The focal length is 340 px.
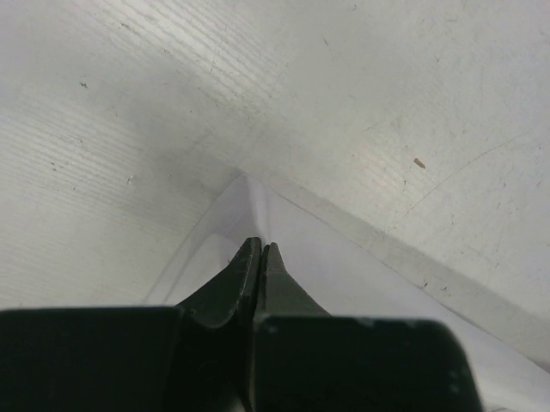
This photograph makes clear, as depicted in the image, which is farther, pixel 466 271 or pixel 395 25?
pixel 466 271

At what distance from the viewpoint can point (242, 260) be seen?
4.54 inches

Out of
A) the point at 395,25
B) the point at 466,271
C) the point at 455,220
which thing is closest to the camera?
the point at 395,25

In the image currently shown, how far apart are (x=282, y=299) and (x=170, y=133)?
140 millimetres

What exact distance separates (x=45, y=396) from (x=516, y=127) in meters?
0.319

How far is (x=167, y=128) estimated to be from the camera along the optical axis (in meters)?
0.190

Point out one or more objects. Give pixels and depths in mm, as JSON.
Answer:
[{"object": "white cloth", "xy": [343, 265], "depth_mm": 263}]

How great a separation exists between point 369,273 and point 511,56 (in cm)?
18.6

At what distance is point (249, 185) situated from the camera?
0.216m

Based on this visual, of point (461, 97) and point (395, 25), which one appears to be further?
point (461, 97)

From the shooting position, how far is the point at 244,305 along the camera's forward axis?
0.080 metres

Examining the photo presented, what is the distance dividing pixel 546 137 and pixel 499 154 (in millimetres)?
46

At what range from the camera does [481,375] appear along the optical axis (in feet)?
1.219

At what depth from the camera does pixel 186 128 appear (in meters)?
0.193

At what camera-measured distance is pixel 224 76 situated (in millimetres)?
189

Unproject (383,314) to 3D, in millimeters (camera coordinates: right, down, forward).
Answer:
(96, 91, 293)

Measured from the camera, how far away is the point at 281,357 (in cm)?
3.0

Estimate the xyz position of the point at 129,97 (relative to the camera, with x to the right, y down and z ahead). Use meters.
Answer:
(-0.077, -0.060, 0.179)
